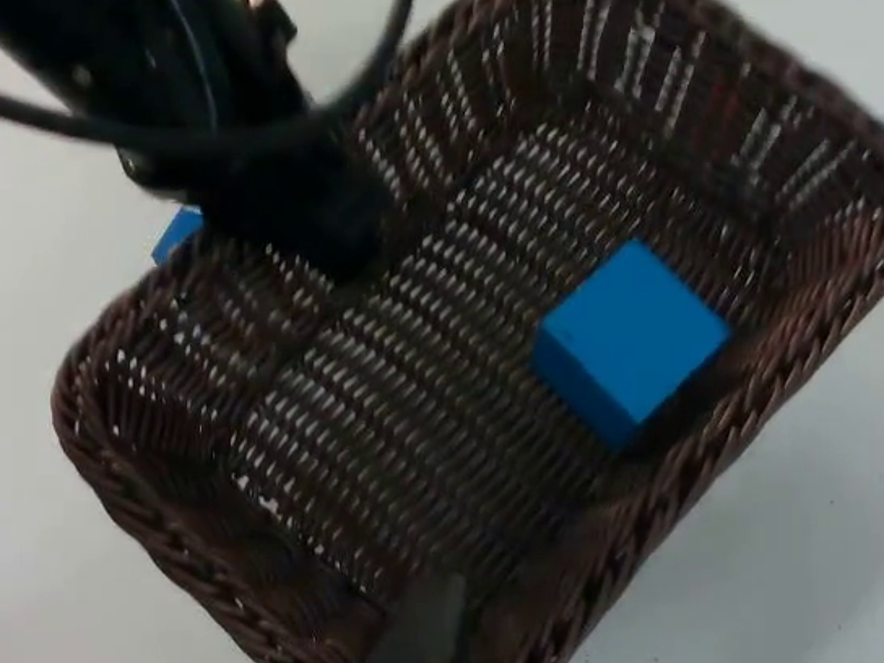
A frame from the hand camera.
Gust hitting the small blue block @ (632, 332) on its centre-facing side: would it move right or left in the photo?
right
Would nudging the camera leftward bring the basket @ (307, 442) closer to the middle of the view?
yes
